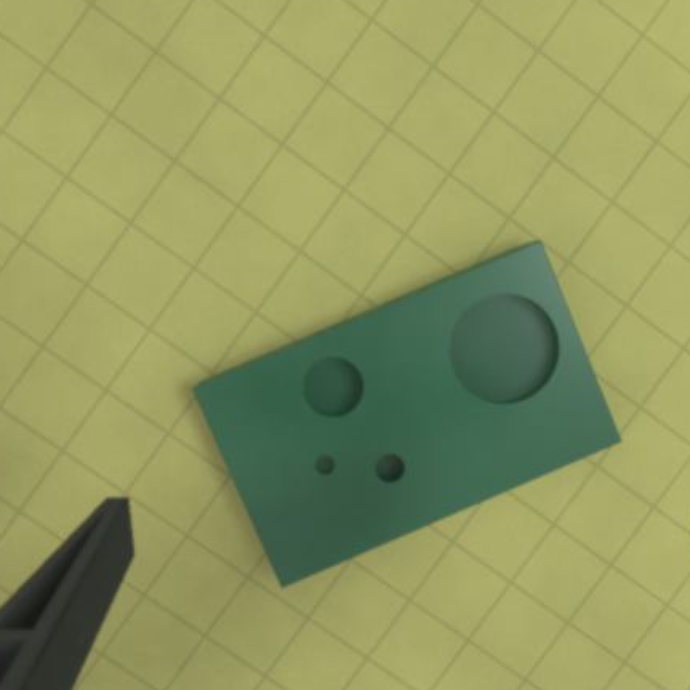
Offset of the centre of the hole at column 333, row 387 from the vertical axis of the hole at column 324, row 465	2.0 cm
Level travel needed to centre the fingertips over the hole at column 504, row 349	3.5 cm
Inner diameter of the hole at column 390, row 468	0.8 cm
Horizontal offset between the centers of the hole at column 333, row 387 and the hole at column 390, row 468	2.6 cm
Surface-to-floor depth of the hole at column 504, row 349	0.4 cm
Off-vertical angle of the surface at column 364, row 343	90°
